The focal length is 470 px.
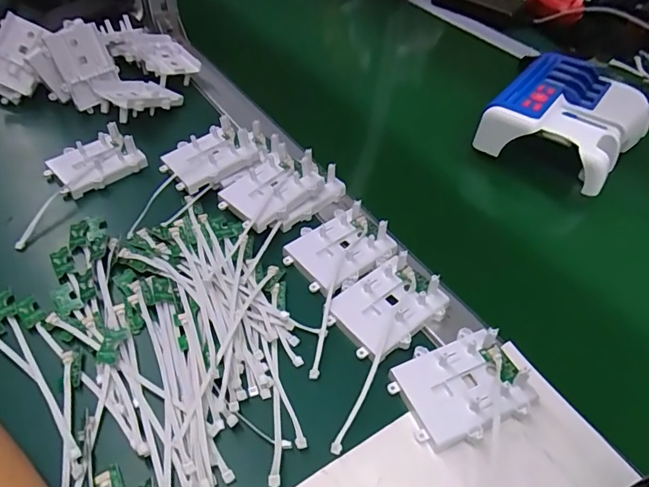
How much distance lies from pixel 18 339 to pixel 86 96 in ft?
0.99

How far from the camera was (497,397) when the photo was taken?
0.31 meters

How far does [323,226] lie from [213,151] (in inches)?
5.56

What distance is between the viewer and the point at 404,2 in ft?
2.65

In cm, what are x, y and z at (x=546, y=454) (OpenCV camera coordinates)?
(14.2, 13.5, 30.5)

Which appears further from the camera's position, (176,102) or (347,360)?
(176,102)

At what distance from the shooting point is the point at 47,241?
16.22 inches

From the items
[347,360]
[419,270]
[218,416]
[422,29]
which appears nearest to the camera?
[218,416]

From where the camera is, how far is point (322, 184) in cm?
44.3

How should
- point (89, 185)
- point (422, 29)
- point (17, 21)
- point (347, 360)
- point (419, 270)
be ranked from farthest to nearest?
point (422, 29)
point (17, 21)
point (89, 185)
point (419, 270)
point (347, 360)

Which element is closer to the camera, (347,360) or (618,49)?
(347,360)

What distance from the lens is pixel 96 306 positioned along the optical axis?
368 millimetres

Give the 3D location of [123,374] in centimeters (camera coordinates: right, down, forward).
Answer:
(-14.0, 9.1, 32.4)

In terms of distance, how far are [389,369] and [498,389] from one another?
0.238ft

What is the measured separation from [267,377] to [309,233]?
0.14 meters

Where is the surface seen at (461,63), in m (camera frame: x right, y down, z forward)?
(0.283, -0.373, 0.988)

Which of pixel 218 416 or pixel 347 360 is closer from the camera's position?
pixel 218 416

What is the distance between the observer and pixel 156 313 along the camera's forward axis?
14.06 inches

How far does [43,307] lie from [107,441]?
124mm

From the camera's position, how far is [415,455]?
30.3 centimetres

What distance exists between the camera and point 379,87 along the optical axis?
3.486 feet

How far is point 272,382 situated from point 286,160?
21.0cm

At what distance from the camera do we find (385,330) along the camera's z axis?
35.0 cm
